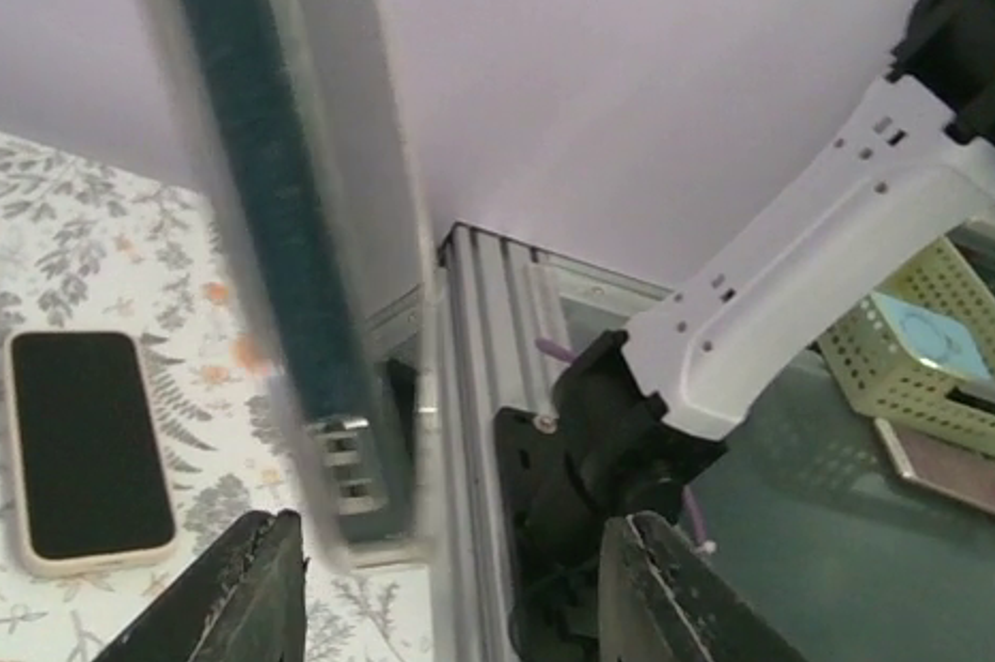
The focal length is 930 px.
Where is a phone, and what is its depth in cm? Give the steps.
Pixel: (97, 513)
Edge pixels: (13, 456), (157, 443)
Size in the image = sqrt((157 - 13)^2 + (456 - 443)^2) = 145 px
True size ≈ 7.2 cm
Depth = focal length * true size / size in the image = 930 * 7.2 / 145 = 46.2 cm
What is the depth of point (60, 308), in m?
0.561
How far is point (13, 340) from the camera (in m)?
0.515
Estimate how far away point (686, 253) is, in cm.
85.2
